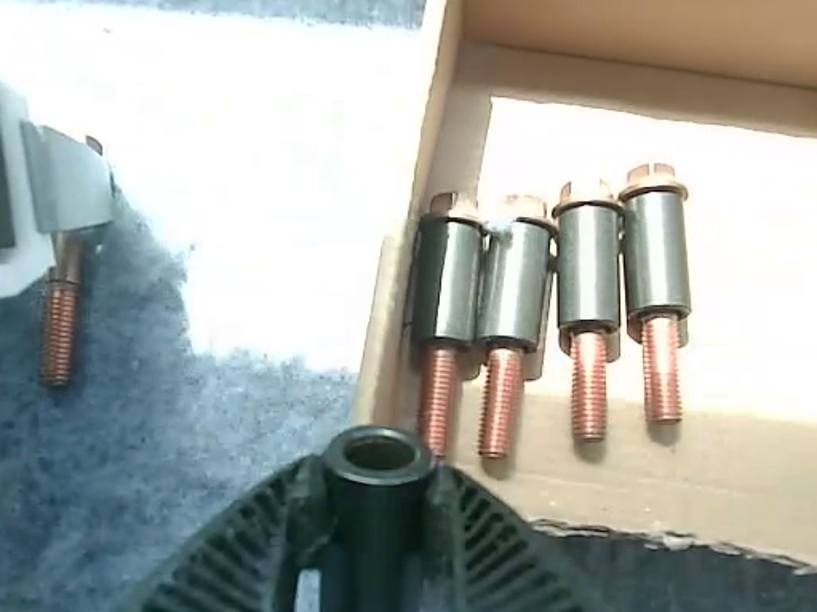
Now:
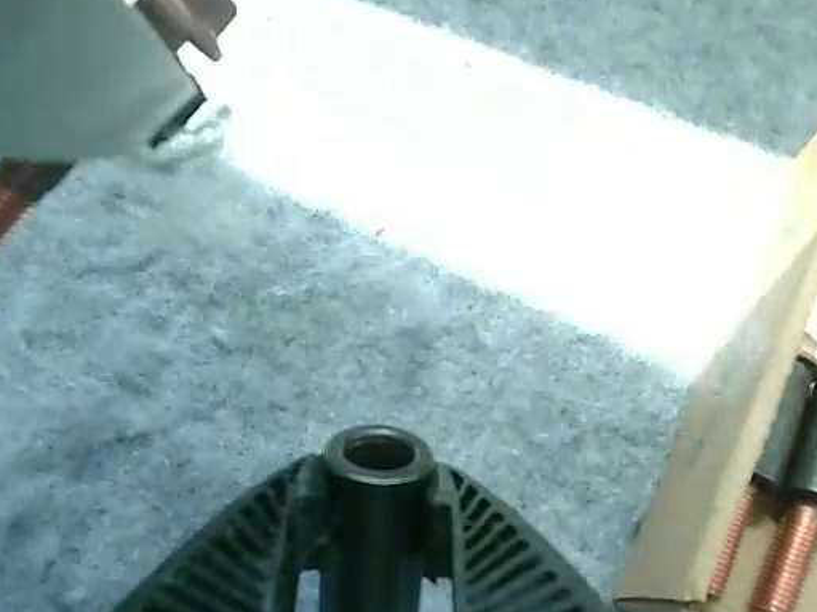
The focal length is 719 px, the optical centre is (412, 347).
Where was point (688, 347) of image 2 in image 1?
[380, 239]
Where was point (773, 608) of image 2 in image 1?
[492, 448]
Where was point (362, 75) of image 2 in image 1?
[0, 71]
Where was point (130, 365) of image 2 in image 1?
out of view
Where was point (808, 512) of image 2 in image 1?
[503, 354]
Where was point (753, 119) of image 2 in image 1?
[395, 1]
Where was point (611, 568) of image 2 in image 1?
hidden
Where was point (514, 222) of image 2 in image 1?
[189, 172]
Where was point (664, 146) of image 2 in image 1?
[316, 53]
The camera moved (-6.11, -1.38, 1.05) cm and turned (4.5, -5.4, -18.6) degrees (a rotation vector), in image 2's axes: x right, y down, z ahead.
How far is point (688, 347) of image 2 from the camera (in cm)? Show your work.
In image 1: (380, 239)
Lens distortion: small
With the camera's turn undone = (380, 239) rotated by (-4.5, 5.4, 18.6) degrees = (474, 301)
Disparity in x = 474 − 688 = -214 px
Pixels from centre = 474 − 412 = 62 px
Depth = (focal length × move right − pixels from centre × move ahead) / disparity = (719 × (-6.11) − 62 × 1.05) / (-214) = (-4393.09 − 65.1) / (-214) = -4458.19 / (-214) = 20.8 cm
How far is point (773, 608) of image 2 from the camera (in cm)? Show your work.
In image 1: (492, 448)
Lens distortion: small
With the camera's turn undone = (492, 448) rotated by (-4.5, 5.4, 18.6) degrees = (515, 539)
Disparity in x = 515 − 773 = -258 px
Pixels from centre = 515 − 412 = 103 px
Depth = (focal length × move right − pixels from centre × move ahead) / disparity = (719 × (-6.11) − 103 × 1.05) / (-258) = (-4393.09 − 108.15) / (-258) = -4501.24 / (-258) = 17.4 cm
